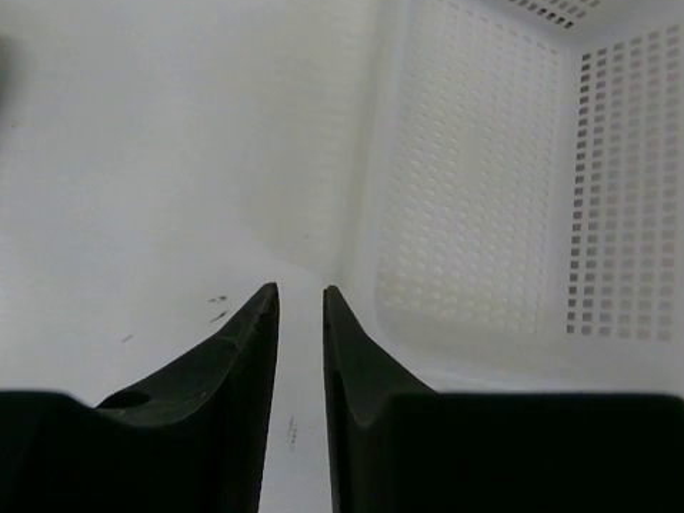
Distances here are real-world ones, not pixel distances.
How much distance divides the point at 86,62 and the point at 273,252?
16.5 cm

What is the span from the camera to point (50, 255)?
1.025ft

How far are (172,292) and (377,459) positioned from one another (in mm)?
319

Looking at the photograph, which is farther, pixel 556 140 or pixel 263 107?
pixel 556 140

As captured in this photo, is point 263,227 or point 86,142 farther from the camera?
point 263,227

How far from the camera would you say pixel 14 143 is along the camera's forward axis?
1.010ft

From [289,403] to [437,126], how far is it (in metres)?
0.237

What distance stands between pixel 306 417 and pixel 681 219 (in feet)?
1.008

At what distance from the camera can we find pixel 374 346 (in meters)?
0.105

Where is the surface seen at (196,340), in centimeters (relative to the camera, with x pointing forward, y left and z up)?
(34.6, 9.0, -5.2)

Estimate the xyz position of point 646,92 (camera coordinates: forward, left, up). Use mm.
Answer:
(464, -253, 136)

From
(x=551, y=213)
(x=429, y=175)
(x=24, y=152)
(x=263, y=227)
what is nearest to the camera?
(x=24, y=152)

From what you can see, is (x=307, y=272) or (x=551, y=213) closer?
(x=307, y=272)

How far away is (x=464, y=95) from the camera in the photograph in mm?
455

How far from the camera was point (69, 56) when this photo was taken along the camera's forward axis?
0.324 meters

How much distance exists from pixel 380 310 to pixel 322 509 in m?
0.136

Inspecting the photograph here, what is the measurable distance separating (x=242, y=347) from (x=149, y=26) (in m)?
0.314

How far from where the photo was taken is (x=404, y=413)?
0.034 m

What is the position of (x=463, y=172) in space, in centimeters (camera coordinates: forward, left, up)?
(44.7, -9.6, 6.7)

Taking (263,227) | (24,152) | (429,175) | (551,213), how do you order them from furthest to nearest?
1. (551,213)
2. (429,175)
3. (263,227)
4. (24,152)

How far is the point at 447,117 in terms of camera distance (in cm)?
44.5

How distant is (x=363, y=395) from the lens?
80 millimetres

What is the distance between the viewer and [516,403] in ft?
0.114
